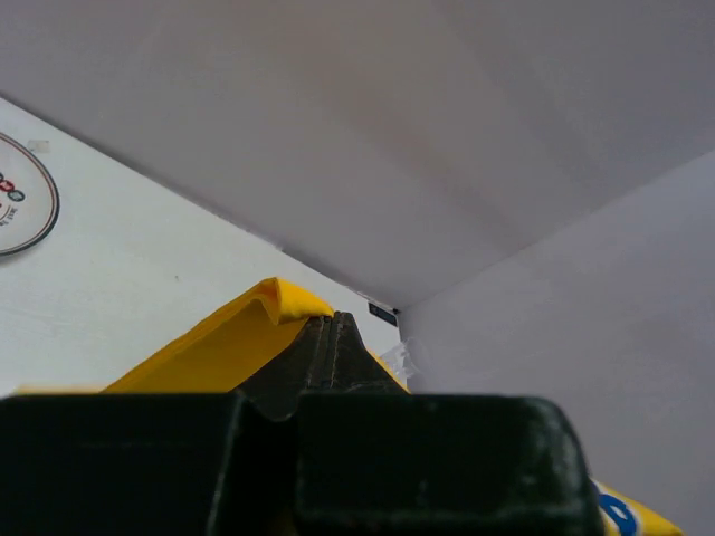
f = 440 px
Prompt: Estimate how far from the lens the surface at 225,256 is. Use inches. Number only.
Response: 31.1

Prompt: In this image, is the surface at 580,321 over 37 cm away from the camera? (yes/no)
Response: Yes.

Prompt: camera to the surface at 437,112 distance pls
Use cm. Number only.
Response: 69.7

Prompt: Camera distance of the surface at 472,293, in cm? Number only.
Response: 105.3

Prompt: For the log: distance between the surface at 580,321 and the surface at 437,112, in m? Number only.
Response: 0.496

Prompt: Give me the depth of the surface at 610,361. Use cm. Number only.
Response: 79.1

